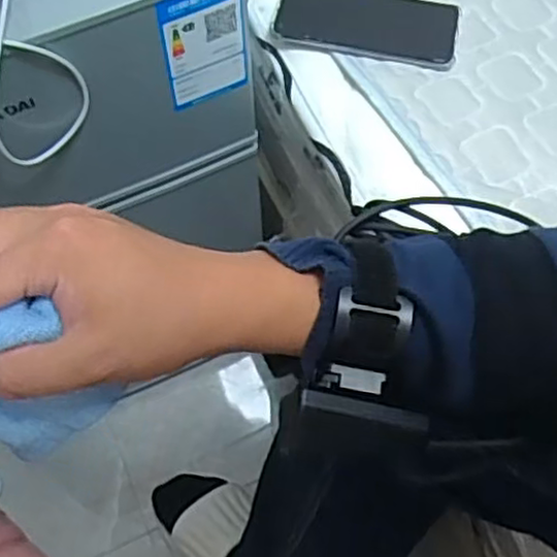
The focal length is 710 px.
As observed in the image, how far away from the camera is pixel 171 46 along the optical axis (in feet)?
1.696

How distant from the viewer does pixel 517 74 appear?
2.082ft

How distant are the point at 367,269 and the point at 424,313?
0.107ft

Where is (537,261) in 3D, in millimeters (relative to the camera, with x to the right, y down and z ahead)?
(124, -9, 355)

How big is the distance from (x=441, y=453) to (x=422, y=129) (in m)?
0.311

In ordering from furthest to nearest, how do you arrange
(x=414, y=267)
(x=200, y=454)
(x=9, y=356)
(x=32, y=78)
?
1. (x=200, y=454)
2. (x=32, y=78)
3. (x=414, y=267)
4. (x=9, y=356)

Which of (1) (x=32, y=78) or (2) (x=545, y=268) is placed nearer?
(2) (x=545, y=268)

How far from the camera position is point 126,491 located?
0.930 meters

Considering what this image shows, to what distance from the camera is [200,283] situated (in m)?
0.331

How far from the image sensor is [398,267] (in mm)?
349

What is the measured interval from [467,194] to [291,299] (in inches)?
11.78

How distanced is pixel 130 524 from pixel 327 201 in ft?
1.723

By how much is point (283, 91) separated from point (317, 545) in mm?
389

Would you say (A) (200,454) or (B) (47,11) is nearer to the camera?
(B) (47,11)

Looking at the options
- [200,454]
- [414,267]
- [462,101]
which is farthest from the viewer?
[200,454]

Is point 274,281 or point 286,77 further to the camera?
point 286,77

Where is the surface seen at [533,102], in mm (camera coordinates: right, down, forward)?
(218, -151, 621)

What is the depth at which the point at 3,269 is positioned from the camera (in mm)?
303

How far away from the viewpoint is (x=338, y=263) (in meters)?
0.346

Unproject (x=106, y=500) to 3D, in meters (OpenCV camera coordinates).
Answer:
(-0.220, 0.283, 0.921)

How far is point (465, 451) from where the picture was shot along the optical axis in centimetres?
38.1

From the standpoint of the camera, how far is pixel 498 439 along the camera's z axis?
0.375 metres

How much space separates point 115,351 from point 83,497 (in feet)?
2.216
